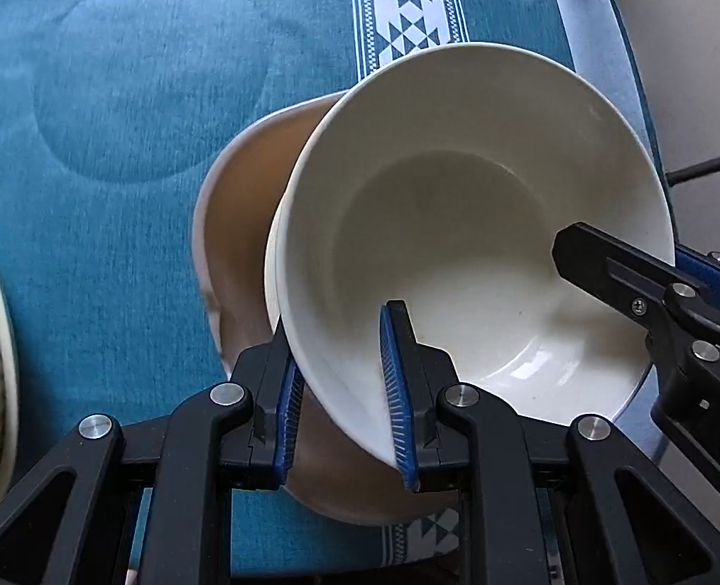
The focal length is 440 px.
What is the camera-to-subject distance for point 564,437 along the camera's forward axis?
7.6 centimetres

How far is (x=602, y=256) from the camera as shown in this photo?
0.374 ft

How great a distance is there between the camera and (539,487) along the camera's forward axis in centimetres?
7.4

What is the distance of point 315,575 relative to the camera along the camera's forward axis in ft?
0.628

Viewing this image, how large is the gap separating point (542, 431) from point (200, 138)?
0.602 feet

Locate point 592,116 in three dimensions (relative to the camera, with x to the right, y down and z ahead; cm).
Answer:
(6.9, -4.8, 10.7)

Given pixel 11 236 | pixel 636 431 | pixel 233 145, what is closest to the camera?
pixel 233 145

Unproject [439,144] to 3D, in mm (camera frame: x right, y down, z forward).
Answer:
(25, -45, 127)

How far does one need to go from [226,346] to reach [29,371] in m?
0.123

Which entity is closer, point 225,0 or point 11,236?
point 11,236

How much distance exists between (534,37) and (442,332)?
20.8cm

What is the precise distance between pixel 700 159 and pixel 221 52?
2.207 ft

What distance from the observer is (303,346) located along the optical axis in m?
0.093

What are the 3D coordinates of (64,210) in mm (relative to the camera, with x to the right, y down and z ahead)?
(-140, -32, 171)

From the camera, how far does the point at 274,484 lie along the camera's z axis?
7.5 cm

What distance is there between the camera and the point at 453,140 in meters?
0.127

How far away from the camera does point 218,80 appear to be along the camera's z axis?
0.619ft

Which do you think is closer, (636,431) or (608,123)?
(608,123)

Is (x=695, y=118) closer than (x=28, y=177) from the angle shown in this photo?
No

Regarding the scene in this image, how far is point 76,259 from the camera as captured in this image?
17.2cm

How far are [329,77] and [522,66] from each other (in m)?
0.126

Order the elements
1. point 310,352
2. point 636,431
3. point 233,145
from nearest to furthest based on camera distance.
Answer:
point 310,352
point 233,145
point 636,431
